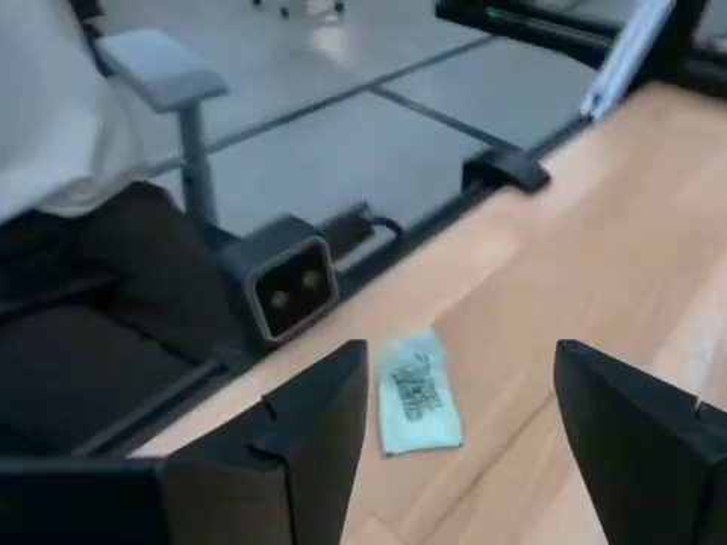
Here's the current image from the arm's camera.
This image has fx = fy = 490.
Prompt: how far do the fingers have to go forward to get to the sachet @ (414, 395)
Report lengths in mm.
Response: 86

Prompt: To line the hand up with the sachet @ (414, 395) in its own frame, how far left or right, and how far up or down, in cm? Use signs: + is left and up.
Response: (+1.0, -6.9)

